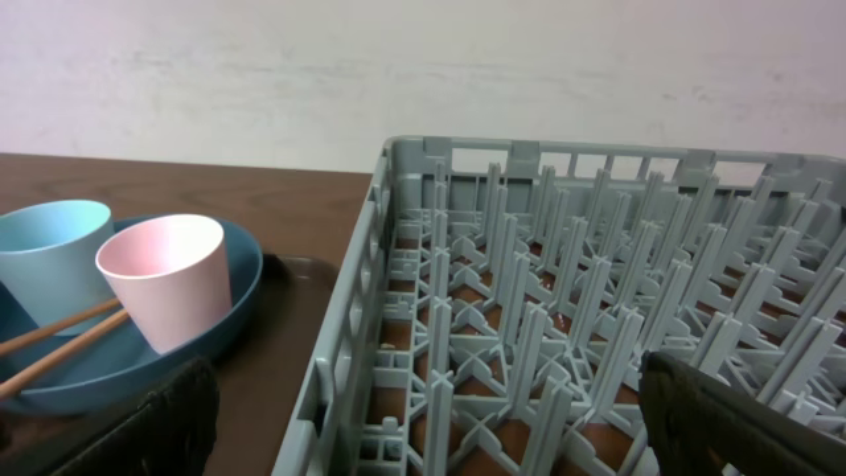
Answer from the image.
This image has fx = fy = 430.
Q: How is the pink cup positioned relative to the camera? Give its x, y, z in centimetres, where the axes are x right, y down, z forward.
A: (-14.7, 2.5, 25.7)
